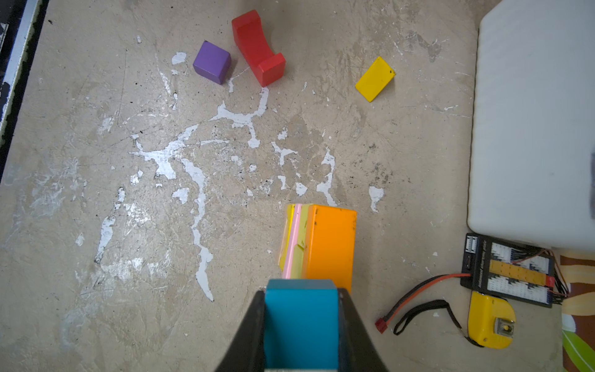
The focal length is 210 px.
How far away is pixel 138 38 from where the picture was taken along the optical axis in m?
0.225

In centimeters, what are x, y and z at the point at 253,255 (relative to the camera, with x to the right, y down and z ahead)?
(-4.8, 7.3, 23.0)

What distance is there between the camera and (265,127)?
24.5 cm

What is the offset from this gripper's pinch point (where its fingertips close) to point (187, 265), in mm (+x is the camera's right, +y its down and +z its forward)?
(-112, 28, 122)

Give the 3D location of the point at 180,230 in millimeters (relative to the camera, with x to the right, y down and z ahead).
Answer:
(-121, 45, 218)

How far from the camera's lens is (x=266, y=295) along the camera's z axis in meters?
0.085

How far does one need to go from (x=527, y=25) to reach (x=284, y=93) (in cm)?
30.3

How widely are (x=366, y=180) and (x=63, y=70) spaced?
0.342 meters

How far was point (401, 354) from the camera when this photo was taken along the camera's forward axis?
25.6cm

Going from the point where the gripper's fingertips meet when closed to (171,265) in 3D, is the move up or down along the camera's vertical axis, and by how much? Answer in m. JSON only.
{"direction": "down", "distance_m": 0.027}

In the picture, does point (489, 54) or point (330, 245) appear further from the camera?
point (489, 54)

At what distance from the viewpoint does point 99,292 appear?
0.199 metres

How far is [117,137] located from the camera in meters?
0.213

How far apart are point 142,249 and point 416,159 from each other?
1.108 ft

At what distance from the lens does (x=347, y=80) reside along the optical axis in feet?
0.895

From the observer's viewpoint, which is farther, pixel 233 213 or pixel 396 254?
pixel 396 254

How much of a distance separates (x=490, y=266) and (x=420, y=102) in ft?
0.736

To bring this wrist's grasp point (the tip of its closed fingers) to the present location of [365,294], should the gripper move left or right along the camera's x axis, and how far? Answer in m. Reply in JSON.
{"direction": "right", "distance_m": 0.084}

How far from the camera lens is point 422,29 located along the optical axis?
0.305 meters

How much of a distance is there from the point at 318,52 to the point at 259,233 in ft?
0.731

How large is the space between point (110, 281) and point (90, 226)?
5.4 cm

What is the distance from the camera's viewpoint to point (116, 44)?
0.220 metres

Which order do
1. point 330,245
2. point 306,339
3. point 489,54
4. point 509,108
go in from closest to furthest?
point 306,339
point 330,245
point 509,108
point 489,54

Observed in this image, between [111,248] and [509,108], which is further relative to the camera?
[509,108]

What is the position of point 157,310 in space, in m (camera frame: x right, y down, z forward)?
(-0.138, 0.117, 0.207)

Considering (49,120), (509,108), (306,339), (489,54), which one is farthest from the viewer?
(489,54)

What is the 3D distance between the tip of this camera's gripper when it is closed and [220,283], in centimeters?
15.7
